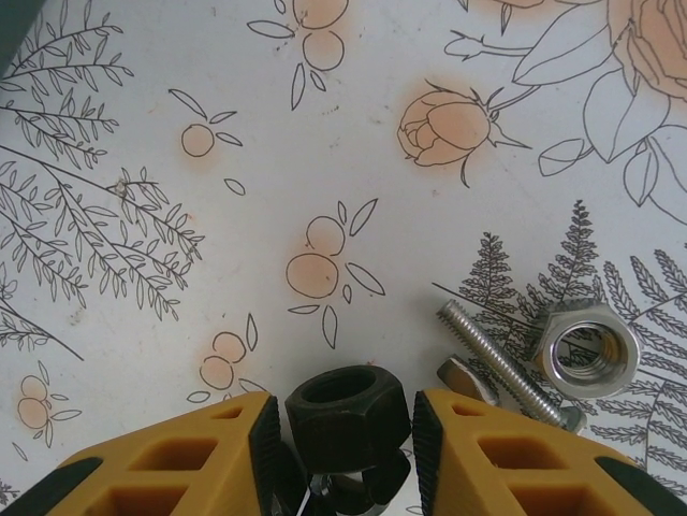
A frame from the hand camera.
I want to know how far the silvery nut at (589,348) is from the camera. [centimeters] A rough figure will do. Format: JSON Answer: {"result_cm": 9}
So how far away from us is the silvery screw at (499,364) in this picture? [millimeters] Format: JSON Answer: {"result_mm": 90}
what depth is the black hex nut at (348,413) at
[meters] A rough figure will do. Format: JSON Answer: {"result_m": 0.08}
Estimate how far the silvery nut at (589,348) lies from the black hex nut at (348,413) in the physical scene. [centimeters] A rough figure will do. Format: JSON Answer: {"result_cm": 5}
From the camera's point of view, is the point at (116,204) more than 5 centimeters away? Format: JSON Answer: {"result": true}
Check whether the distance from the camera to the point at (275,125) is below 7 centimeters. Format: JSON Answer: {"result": false}
